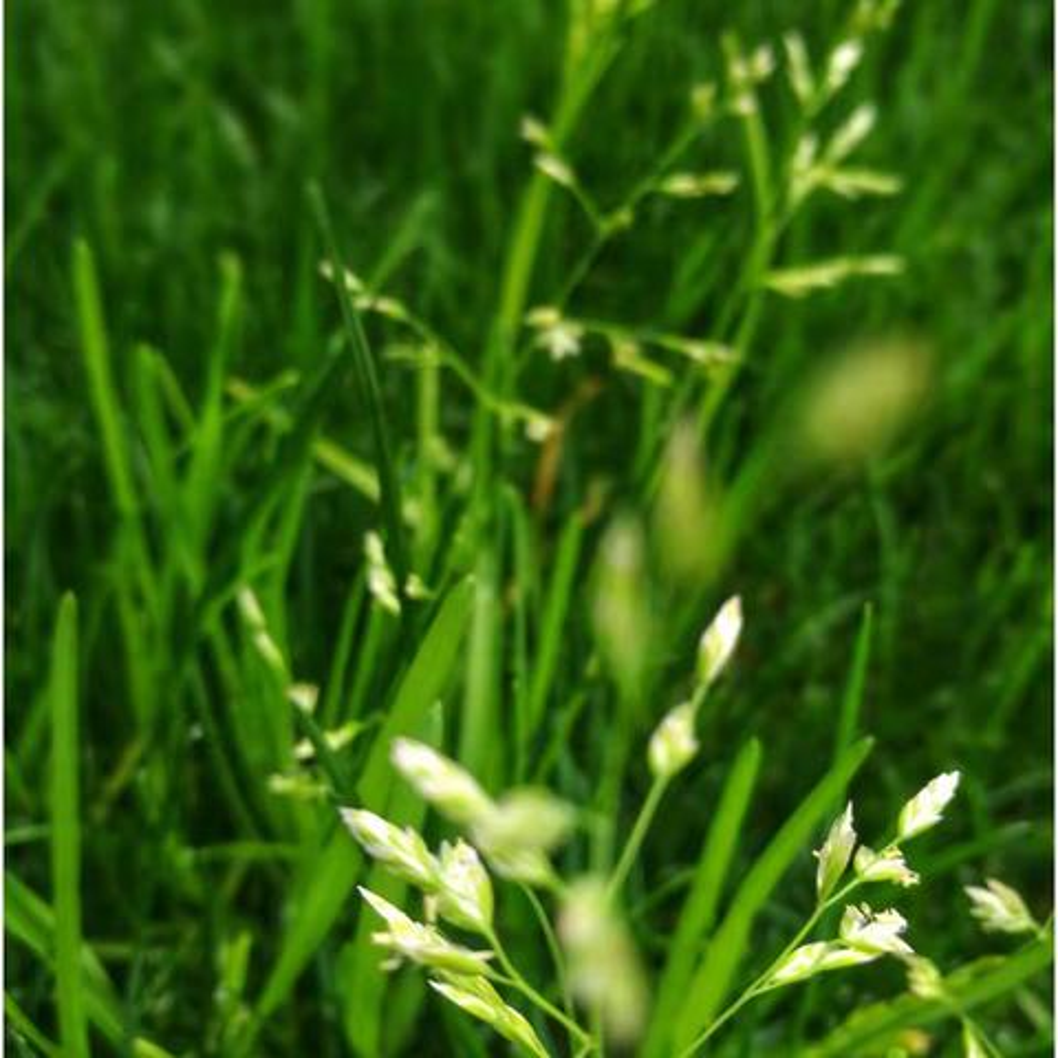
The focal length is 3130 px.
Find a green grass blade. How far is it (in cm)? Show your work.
Location: (371, 790)
Edge pixels: (247, 1045), (468, 583)
Size in pixels = sqrt((468 - 247)^2 + (1045 - 583)^2) = 512 px
Physical size: about 2.9 cm
Depth = focal length * physical size / size in pixels = 3130 * 2.9 / 512 = 17.7 cm
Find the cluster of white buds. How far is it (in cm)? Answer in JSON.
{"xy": [486, 816], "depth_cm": 11.8}
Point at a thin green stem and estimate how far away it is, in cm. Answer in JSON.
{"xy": [638, 836], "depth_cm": 13.6}
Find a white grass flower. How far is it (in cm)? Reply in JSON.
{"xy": [422, 942], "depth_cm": 13.2}
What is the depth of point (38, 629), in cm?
22.1
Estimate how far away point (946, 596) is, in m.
0.242
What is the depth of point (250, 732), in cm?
20.3
